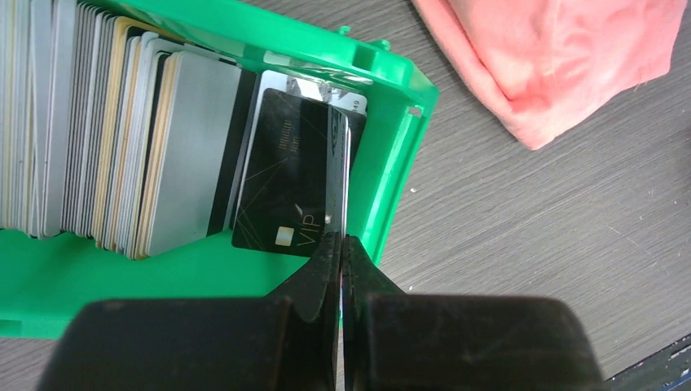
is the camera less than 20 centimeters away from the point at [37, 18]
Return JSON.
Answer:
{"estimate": true}
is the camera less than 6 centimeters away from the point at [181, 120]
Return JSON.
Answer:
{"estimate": false}
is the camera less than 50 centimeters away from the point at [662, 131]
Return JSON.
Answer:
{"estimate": true}
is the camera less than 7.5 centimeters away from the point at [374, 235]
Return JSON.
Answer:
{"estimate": false}
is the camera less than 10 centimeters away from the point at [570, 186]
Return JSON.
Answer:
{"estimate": false}
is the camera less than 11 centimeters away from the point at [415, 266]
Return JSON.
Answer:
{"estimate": false}
